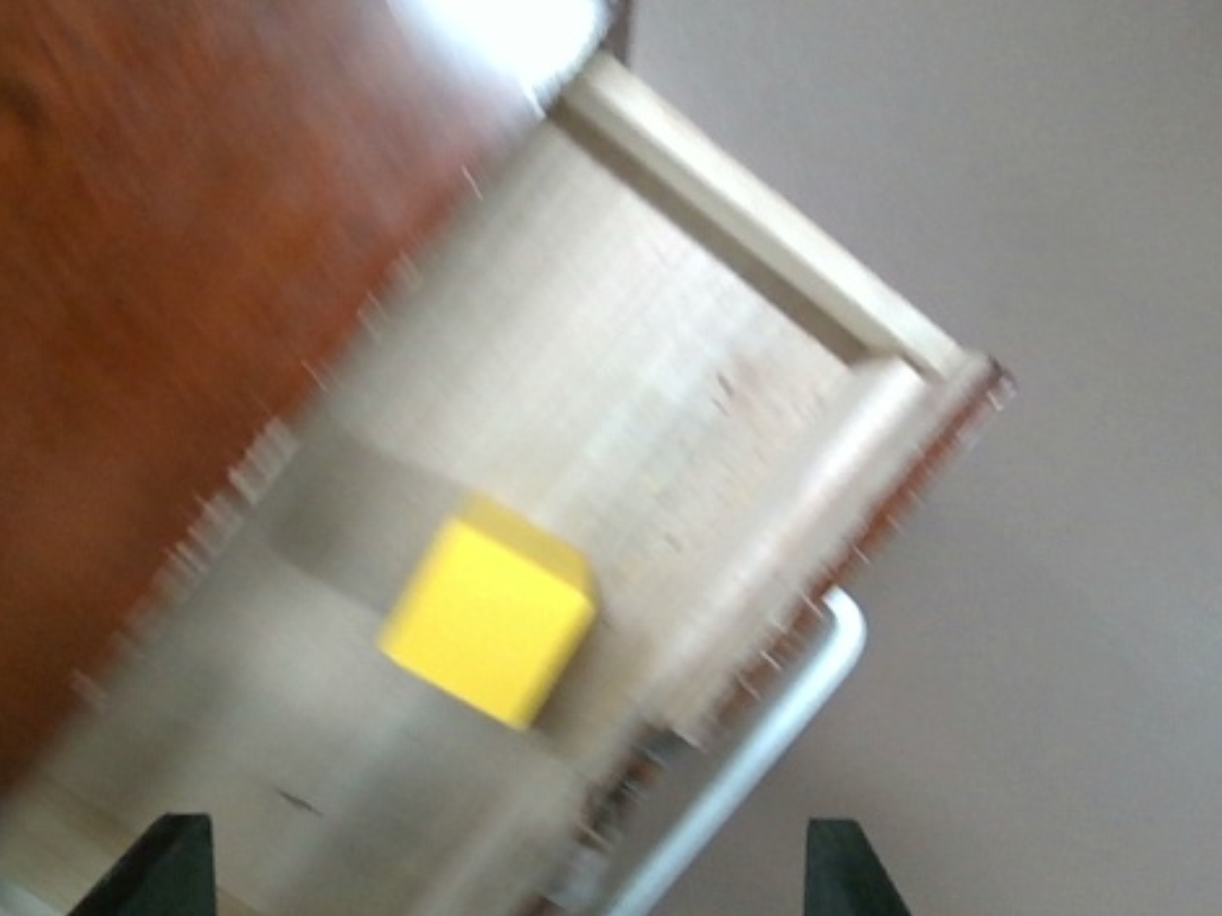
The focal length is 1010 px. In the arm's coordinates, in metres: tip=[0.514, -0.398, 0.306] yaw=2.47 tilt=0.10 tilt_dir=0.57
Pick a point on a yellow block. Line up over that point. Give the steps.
Yellow block: at (496, 608)
Spot straight below the gripper: (556, 593)
Gap right in the picture ≈ -0.018 m
Gap up in the picture ≈ -0.004 m
Picture right, in the arm's axes = (cos(yaw), sin(yaw)) = (cos(2.47), sin(2.47)) = (-0.783, 0.622)
Picture up, in the arm's axes = (-sin(yaw), cos(yaw)) = (-0.622, -0.783)
Move = gap right · picture right + gap up · picture up = -0.018 · (-0.783, 0.622) + (-0.004) · (-0.622, -0.783) = (0.017, -0.008) m
New position = tip + move = (0.514, -0.398) + (0.017, -0.008) = (0.531, -0.406) m
Distance to move = √(0.017² + (-0.008)²) = 0.019 m
Already lined up (within 0.02 m)? 0.019 < 0.02, so yes
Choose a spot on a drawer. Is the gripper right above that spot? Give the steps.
Drawer: at (634, 354)
Spot straight below the gripper: (556, 593)
Gap right in the picture ≈ 0.025 m
Gap up in the picture ≈ 0.068 m
Picture right, in the arm's axes = (cos(yaw), sin(yaw)) = (cos(2.47), sin(2.47)) = (-0.783, 0.622)
Picture up, in the arm's axes = (-sin(yaw), cos(yaw)) = (-0.622, -0.783)
Move = gap right · picture right + gap up · picture up = 0.025 · (-0.783, 0.622) + 0.068 · (-0.622, -0.783) = (-0.062, -0.038) m
New position = tip + move = (0.514, -0.398) + (-0.062, -0.038) = (0.452, -0.436) m
Distance to move = √((-0.062)² + (-0.038)²) = 0.073 m
Lined up (within 0.02 m)? 0.073 ≥ 0.02, so no
